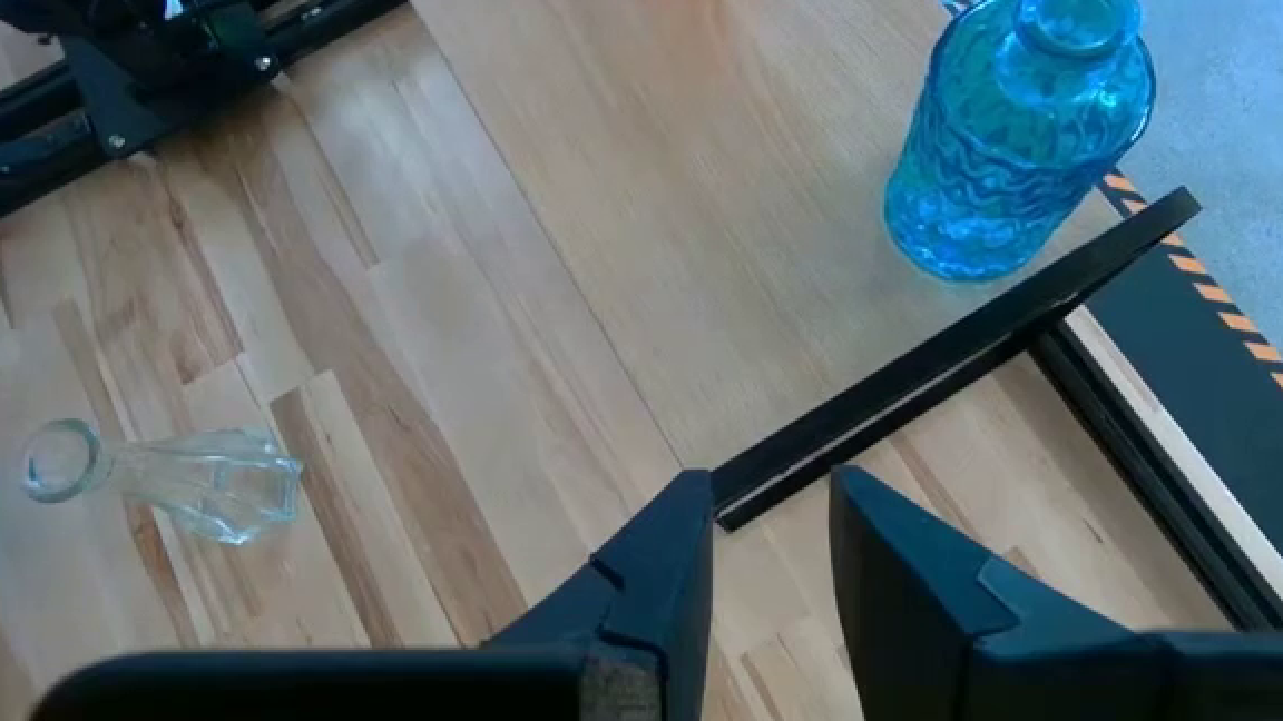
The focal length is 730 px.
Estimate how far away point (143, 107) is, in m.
0.471
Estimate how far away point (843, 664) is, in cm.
38.6
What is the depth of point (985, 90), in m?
0.198
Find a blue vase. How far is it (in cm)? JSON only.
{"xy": [1036, 96], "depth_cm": 19.1}
